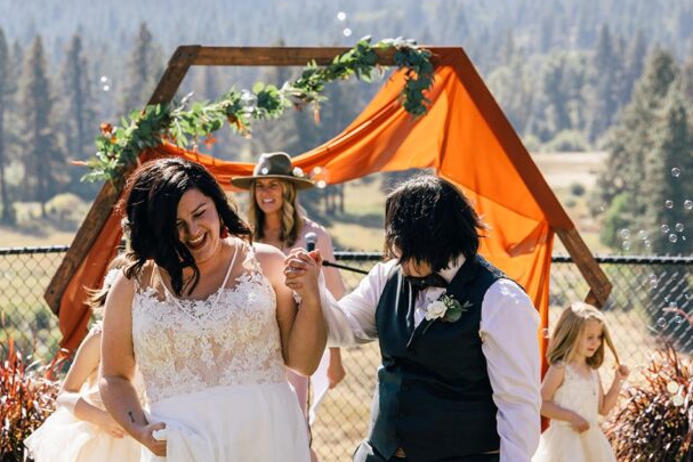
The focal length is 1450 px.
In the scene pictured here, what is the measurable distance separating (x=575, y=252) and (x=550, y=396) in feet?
3.02

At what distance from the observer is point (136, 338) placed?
4.30 meters

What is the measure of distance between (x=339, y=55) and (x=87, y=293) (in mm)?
1820

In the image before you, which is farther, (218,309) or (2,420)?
(2,420)

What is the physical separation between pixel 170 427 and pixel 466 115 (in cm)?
384

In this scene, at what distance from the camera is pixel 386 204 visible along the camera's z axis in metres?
4.08

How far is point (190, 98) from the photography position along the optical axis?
764cm

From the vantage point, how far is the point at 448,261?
13.3ft

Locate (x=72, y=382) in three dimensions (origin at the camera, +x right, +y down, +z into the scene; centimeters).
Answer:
(-104, 58, 553)

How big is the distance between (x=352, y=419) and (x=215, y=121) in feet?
104

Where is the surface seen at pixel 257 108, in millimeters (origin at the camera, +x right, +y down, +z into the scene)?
(-477, -654, 7744)

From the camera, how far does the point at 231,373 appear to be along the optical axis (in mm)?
4278

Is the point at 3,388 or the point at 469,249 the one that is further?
the point at 3,388

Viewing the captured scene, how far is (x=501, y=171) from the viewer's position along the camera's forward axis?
7601 mm

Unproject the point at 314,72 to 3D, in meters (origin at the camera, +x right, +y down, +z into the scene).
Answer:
(-0.17, -0.84, 7.64)

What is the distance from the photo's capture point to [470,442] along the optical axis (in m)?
4.02

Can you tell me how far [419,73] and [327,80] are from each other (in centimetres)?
50

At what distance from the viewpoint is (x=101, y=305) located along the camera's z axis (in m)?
4.68

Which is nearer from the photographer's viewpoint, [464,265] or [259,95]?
[464,265]

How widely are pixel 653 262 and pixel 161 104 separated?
315 centimetres

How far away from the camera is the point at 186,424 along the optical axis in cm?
424
